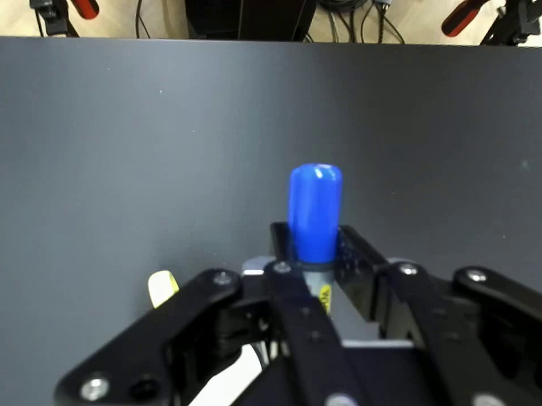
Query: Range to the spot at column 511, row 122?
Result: 415mm.
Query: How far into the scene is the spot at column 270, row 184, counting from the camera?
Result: 376mm.
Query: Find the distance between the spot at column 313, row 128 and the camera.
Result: 389mm.
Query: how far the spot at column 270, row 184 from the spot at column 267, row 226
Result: 39mm.
